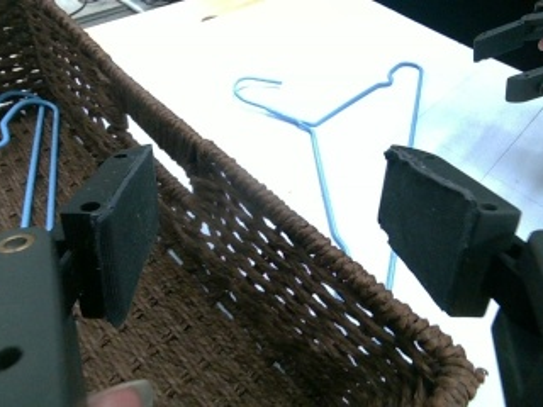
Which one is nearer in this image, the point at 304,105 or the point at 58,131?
the point at 58,131

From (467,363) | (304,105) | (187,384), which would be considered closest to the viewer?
(467,363)

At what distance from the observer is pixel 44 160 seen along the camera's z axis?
0.294m

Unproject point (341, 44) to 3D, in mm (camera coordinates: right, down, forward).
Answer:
(95, -217, 509)

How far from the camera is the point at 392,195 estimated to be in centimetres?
11.2

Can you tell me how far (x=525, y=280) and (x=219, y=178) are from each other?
0.137m

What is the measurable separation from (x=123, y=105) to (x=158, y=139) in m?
0.039

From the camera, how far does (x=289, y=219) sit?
16.2 cm

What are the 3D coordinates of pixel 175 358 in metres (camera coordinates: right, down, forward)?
(-0.059, 0.095, 0.221)

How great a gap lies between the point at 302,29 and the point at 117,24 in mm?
255

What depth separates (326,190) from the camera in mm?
335

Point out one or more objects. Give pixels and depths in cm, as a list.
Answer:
- basket (94, 365): 20.9 cm

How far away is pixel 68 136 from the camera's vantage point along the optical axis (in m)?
0.316

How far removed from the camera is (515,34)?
1.132ft

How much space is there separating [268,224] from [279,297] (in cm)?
4.2

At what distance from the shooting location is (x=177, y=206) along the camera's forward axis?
232mm

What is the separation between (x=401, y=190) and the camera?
0.352 feet

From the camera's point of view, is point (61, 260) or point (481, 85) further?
point (481, 85)
